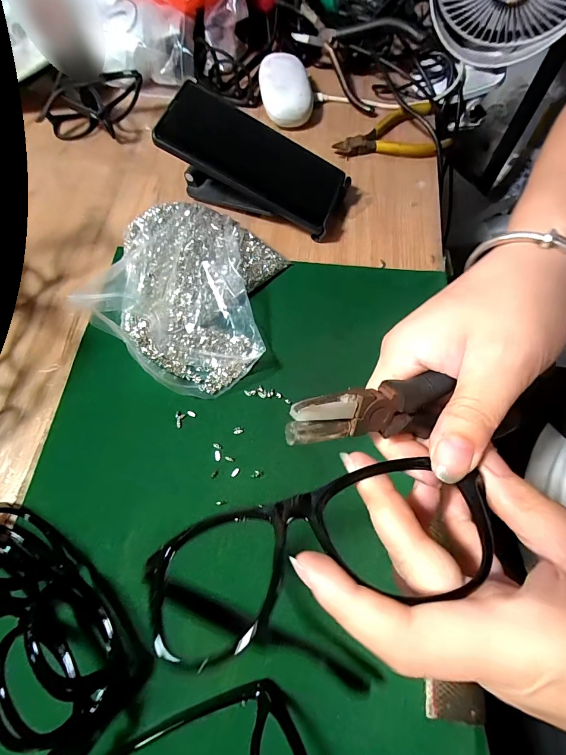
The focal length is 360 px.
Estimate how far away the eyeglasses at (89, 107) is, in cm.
38.8
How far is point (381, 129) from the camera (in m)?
0.383
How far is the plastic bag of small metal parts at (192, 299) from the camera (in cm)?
30.8
